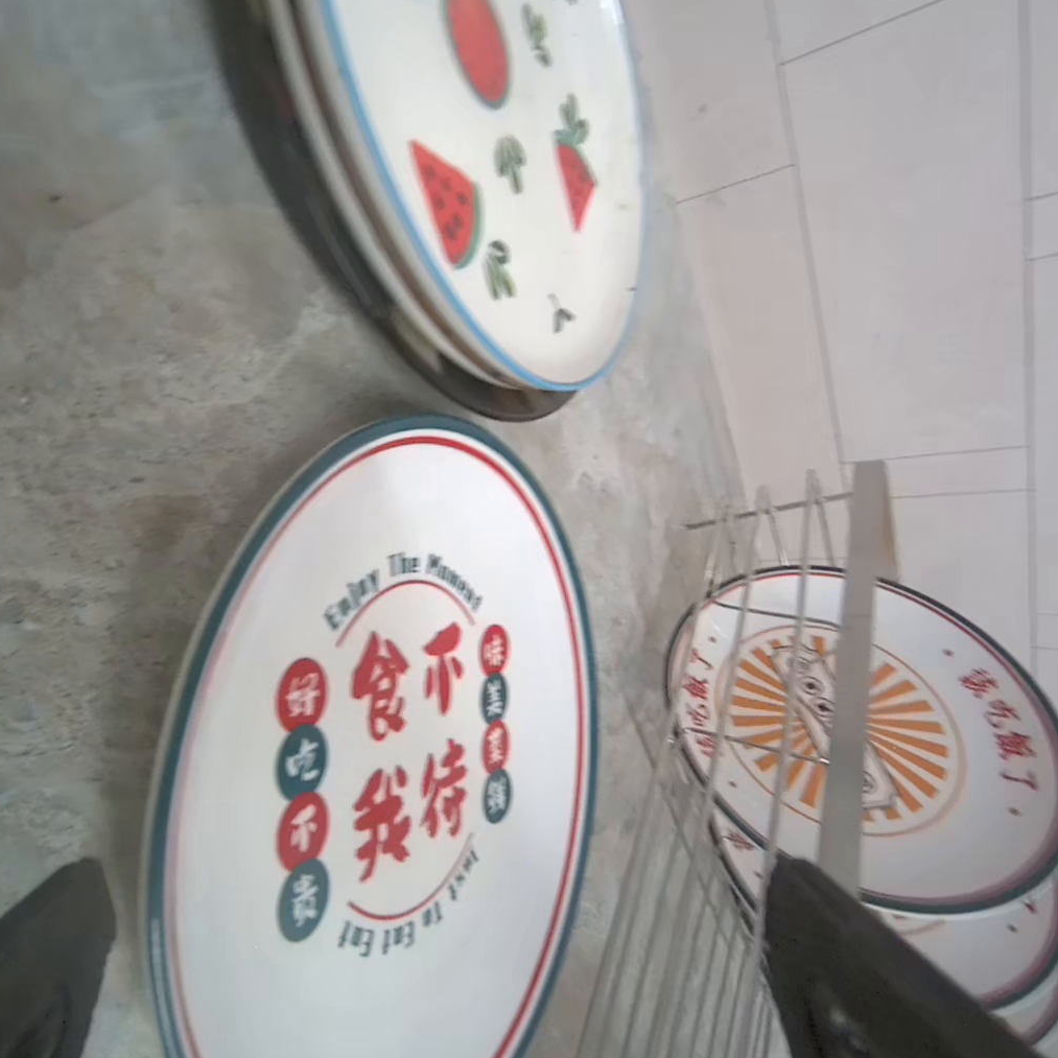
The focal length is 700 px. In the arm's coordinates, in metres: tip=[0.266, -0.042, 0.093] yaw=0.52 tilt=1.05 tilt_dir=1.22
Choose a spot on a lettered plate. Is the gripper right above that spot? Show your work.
Lettered plate: at (376, 755)
Spot straight below the gripper: (156, 818)
Error right in the picture ~ 0.081 m
Error up in the picture ~ -0.005 m (as if seen from straight overhead; perspective puts the point's pixel above the landing spot)
Picture right, in the arm's axes = (cos(yaw), sin(yaw)) = (cos(0.52), sin(0.52)) = (0.868, 0.497)
Picture up, in the arm's axes = (-sin(yaw), cos(yaw)) = (-0.497, 0.868)
Move = error right * picture right + error up * picture up = 0.081 * (0.868, 0.497) + (-0.005) * (-0.497, 0.868) = (0.073, 0.036) m
Target = tip + move = (0.266, -0.042) + (0.073, 0.036) = (0.339, -0.006) m
Length of the move = sqrt(0.073**2 + 0.036**2) = 0.081 m
Lined up (within 0.02 m)? 0.081 >= 0.02, so no
